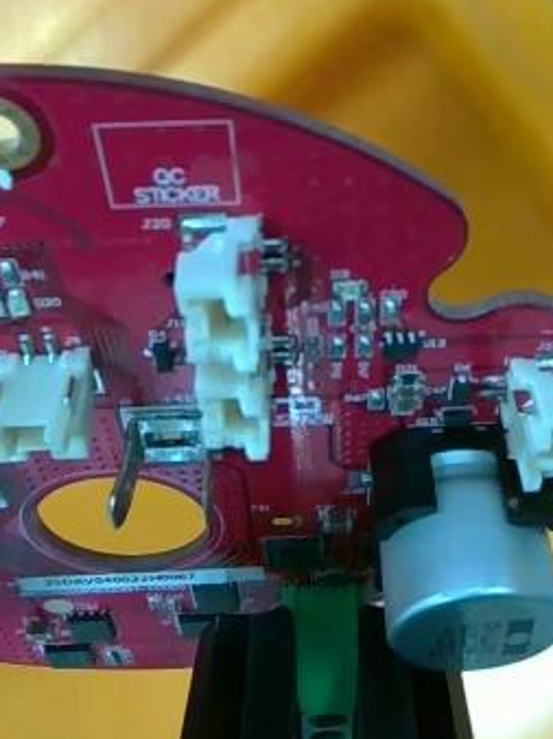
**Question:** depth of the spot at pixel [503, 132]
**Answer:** 20.8 centimetres.

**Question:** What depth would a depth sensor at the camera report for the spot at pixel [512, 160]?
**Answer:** 21.1 centimetres.

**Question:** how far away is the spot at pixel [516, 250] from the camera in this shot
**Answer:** 21.9 centimetres.

